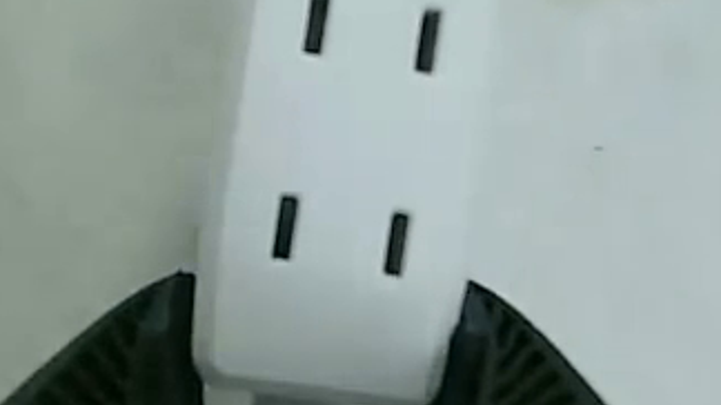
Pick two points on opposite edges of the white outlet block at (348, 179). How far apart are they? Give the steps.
Actual size ≈ 3.0 cm
Edges: (217, 163), (471, 194)
Size in the image = √((471 − 217)² + (194 − 163)²) = 256 px
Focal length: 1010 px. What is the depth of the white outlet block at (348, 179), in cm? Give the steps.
Depth = focal length × actual size / size in the image = 1010 × 3.0 / 256 = 11.8 cm
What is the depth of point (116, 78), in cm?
18.4
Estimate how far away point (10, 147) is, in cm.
18.8
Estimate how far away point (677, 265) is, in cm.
15.8
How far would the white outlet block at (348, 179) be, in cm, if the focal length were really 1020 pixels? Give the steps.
Depth = focal length × actual size / size in the image = 1020 × 3.0 / 256 = 12.0 cm
